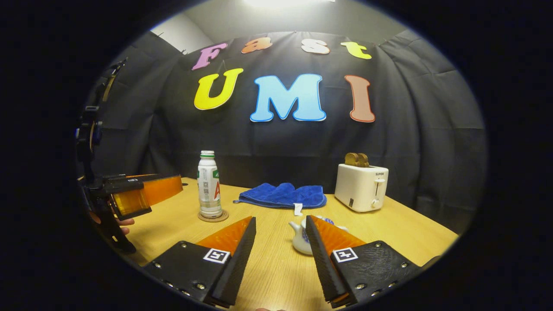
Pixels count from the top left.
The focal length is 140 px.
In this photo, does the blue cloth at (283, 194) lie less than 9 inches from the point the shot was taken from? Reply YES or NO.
NO
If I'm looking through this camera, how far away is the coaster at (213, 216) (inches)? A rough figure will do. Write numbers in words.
thirteen inches
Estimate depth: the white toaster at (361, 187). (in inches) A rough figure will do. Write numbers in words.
fourteen inches
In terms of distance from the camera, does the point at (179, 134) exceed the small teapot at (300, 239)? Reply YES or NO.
YES
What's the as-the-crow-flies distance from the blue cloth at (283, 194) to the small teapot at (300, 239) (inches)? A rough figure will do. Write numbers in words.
eleven inches
